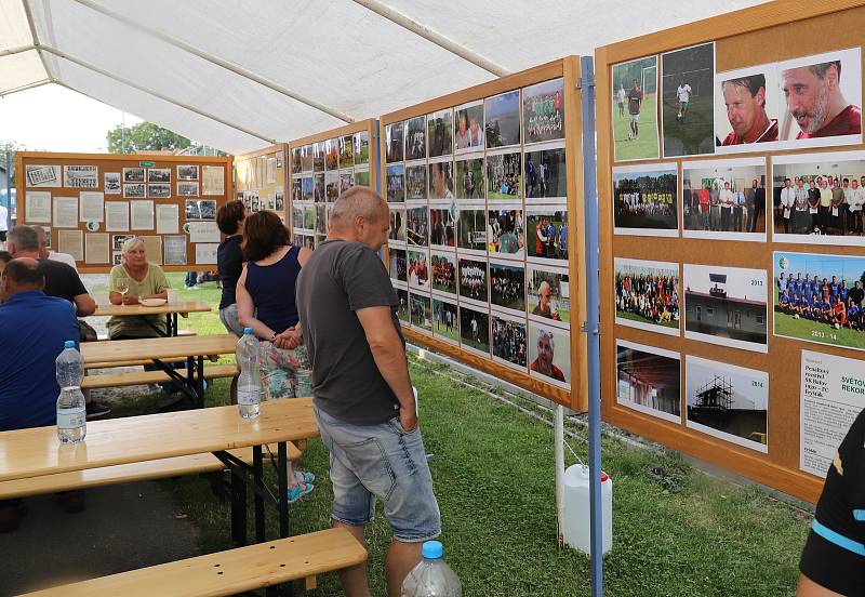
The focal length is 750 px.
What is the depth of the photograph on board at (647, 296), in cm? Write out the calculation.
Edge pixels: (647, 260), (647, 330)
Physical span ≈ 21.5 cm
Span in pixels = 330 - 260 = 70 px
Depth = focal length · physical span / span in pixels = 750 · 21.5 / 70 = 230.4 cm
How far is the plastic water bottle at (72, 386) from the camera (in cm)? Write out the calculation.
Edge pixels: (70, 340), (71, 444)
Physical span ≈ 39.9 cm
Span in pixels = √((71 - 70)² + (444 - 340)²) = 104 px
Depth = focal length · physical span / span in pixels = 750 · 39.9 / 104 = 287.7 cm
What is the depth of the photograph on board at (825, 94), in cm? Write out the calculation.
Edge pixels: (822, 60), (822, 138)
Physical span ≈ 18.3 cm
Span in pixels = 138 - 60 = 78 px
Depth = focal length · physical span / span in pixels = 750 · 18.3 / 78 = 176.0 cm
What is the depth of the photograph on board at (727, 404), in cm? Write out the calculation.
Edge pixels: (687, 355), (766, 452)
Physical span ≈ 35.3 cm
Span in pixels = √((766 - 687)² + (452 - 355)²) = 125 px
Depth = focal length · physical span / span in pixels = 750 · 35.3 / 125 = 211.8 cm
